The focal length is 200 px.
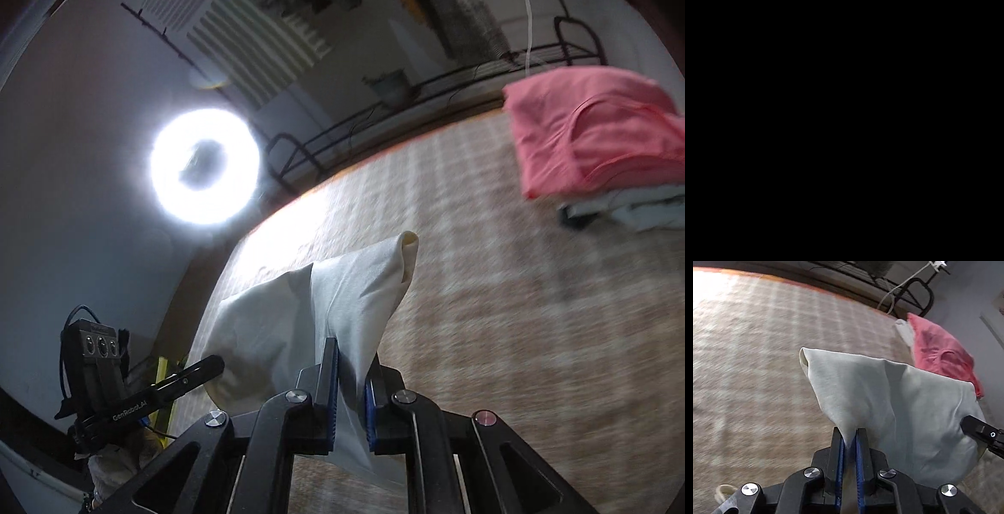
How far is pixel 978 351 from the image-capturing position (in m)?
1.11

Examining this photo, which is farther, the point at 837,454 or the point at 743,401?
the point at 743,401

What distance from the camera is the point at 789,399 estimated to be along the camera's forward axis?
0.811 ft

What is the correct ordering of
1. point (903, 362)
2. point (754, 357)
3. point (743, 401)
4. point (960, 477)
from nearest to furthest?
1. point (960, 477)
2. point (743, 401)
3. point (754, 357)
4. point (903, 362)

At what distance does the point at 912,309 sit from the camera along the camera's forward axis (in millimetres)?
1673

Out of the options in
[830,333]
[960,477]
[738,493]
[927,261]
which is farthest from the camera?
[927,261]

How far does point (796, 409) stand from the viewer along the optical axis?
243mm

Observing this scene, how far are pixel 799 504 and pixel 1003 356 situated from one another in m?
1.33

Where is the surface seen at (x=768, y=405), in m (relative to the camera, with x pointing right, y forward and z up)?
(-0.097, 0.227, -0.022)

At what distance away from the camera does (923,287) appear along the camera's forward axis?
1304 millimetres

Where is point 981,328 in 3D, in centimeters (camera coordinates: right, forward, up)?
(91.2, 109.0, 39.6)

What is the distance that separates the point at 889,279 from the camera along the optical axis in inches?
56.99

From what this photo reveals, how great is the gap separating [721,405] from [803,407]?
0.345 ft

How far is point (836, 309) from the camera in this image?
43.3cm

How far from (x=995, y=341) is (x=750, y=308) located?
132.7 cm

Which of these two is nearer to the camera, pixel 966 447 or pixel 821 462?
pixel 821 462

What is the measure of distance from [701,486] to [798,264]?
132.5 centimetres

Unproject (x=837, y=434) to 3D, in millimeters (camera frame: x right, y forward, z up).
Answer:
(-6, 116, -28)

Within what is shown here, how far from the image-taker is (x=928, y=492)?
72 millimetres

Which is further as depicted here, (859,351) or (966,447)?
(859,351)

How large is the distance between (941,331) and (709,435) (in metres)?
0.55

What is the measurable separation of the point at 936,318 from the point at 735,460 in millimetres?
1680

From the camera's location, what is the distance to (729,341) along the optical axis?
24.6cm
